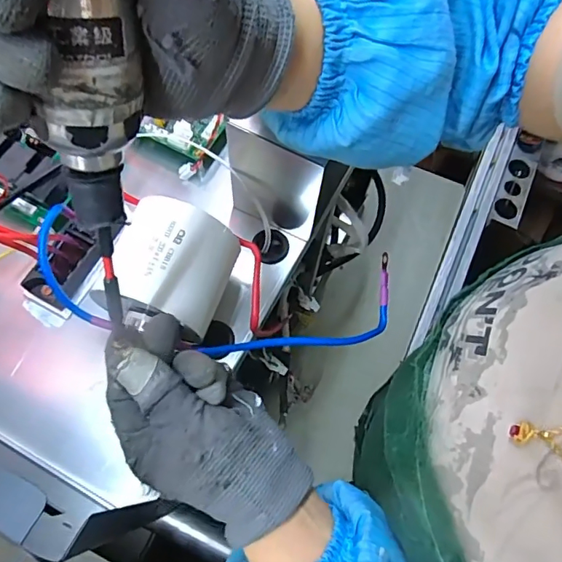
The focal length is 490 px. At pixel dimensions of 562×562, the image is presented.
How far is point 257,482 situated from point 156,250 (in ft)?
0.482

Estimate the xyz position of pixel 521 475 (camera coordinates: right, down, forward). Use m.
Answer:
(0.103, 0.083, 0.208)

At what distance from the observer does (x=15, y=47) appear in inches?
5.35

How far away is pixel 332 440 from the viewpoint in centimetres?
64.8

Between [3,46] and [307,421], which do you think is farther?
[307,421]

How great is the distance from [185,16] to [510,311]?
201mm

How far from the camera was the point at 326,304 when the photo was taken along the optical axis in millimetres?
735

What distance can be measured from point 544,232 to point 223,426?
1.368m

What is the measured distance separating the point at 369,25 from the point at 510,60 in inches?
3.71

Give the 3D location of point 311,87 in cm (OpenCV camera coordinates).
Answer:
(1.5, -9.3, 23.5)

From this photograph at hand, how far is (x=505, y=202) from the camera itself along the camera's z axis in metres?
0.832

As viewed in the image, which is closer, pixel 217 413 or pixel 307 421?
pixel 217 413

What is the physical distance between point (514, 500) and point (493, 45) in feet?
0.733

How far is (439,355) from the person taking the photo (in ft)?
0.939

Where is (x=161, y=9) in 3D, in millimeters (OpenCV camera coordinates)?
(-38, -86, 154)

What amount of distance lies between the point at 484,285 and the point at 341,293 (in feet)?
1.518

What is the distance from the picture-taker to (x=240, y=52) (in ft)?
0.613

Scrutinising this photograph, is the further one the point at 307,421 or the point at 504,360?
the point at 307,421

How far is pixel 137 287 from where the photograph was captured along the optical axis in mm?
290

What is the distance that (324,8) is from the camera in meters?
0.217

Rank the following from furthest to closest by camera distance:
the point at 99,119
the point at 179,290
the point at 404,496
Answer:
the point at 179,290
the point at 404,496
the point at 99,119

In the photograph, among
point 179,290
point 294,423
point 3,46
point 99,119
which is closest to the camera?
point 3,46

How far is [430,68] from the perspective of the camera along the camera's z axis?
0.228 m
